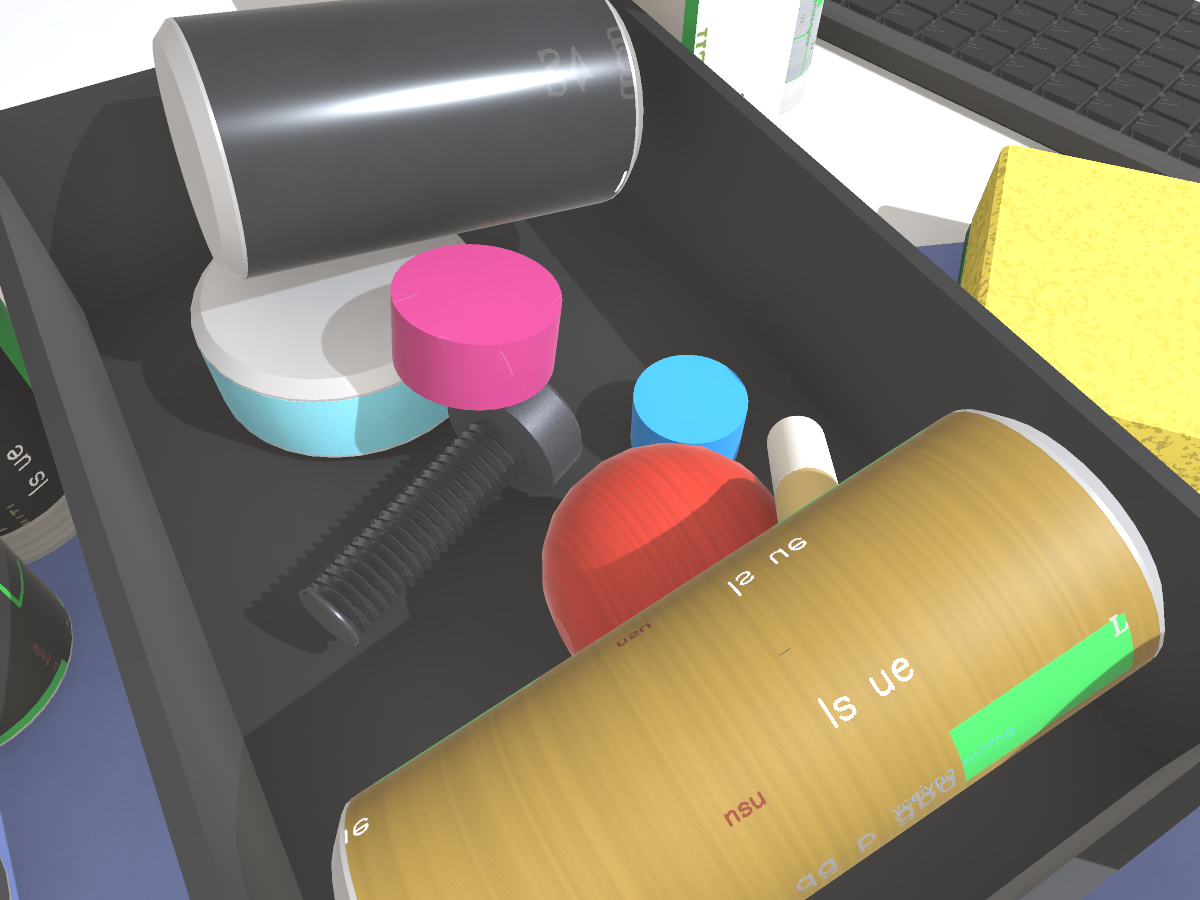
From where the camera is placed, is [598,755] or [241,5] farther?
[241,5]

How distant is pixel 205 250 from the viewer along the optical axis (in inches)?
12.82

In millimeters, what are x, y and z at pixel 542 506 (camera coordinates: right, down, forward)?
(-17, 17, 275)

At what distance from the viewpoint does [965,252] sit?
338 mm

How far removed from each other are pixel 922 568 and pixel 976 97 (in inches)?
12.48

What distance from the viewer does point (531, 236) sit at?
0.344 metres

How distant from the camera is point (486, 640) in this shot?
0.250 metres

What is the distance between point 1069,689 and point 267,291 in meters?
0.231

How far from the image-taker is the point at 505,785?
141mm

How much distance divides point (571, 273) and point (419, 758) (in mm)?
210

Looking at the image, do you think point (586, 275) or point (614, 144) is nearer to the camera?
point (614, 144)

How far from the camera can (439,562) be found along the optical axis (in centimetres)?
26.3

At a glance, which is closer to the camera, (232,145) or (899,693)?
(899,693)

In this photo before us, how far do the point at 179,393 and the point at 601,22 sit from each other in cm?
17.1

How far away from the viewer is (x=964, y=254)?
1.109 feet

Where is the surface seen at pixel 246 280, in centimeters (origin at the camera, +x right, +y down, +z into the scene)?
(-10.5, -5.0, 27.9)

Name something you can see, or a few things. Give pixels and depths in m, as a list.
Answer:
- bolt (444, 507): 0.244 m
- cylinder (689, 405): 0.272 m

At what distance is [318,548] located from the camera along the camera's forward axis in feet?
0.871
